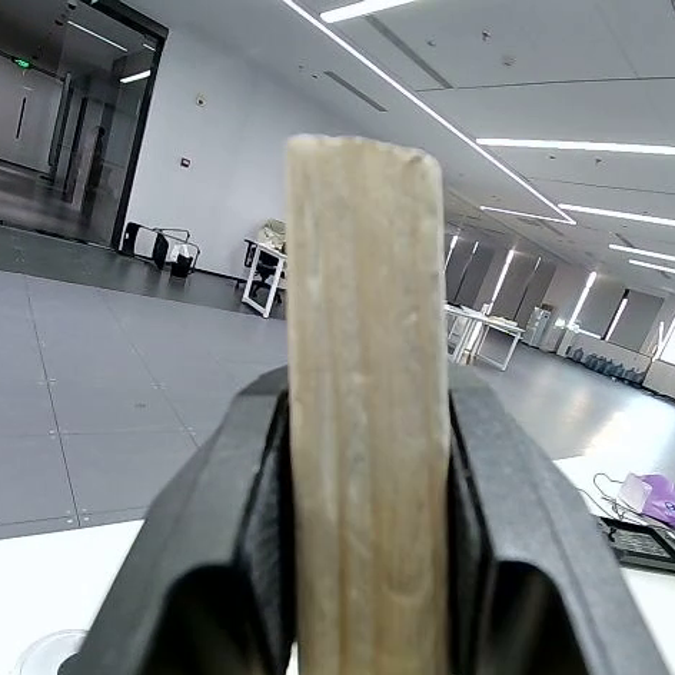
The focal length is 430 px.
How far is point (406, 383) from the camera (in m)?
0.064
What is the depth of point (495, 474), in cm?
5.9
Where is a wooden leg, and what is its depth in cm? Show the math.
Pixel: (365, 199)
Edge pixels: (291, 413), (447, 409)
Size in pixels = sqrt((447 - 291)^2 + (413 - 409)^2) = 156 px
Physical size ≈ 2.3 cm
Distance = focal length * physical size / size in pixels = 430 * 2.3 / 156 = 6.3 cm
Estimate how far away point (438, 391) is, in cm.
6.5
